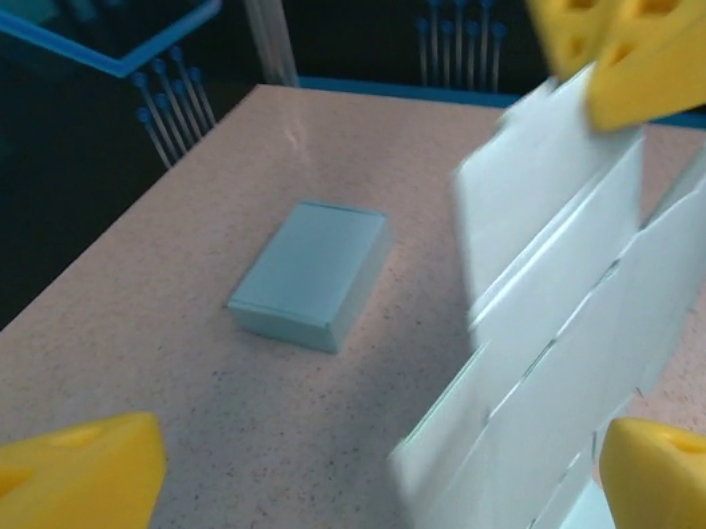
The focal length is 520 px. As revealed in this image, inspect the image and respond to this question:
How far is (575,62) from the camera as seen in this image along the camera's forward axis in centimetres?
12.9

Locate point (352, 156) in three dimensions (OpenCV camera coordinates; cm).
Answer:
(0.0, -14.3, 68.8)

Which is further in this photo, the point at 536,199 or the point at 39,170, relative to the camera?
the point at 39,170

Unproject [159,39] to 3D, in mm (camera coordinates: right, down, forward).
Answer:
(-246, -288, 665)

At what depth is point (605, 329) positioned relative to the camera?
7.99 inches

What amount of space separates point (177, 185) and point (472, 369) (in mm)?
640

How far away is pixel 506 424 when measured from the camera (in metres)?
0.163

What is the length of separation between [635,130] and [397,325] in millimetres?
349

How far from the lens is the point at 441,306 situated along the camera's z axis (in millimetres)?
496

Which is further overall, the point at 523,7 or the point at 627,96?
the point at 523,7

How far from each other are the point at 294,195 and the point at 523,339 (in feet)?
1.721

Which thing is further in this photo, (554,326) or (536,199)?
(554,326)

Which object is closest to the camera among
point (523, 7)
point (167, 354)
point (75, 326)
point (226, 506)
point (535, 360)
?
point (535, 360)

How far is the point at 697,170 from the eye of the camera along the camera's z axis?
0.208 metres

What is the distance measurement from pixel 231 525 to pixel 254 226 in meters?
0.332

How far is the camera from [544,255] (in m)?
0.140

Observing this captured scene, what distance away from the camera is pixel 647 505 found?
0.255 ft

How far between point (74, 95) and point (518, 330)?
0.595 metres

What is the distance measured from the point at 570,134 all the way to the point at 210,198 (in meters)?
0.591

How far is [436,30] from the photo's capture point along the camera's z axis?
0.732 metres

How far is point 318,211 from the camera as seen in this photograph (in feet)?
1.811

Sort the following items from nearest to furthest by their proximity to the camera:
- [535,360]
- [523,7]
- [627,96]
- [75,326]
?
1. [627,96]
2. [535,360]
3. [75,326]
4. [523,7]

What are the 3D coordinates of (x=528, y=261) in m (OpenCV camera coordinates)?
(0.047, -0.001, 0.136)
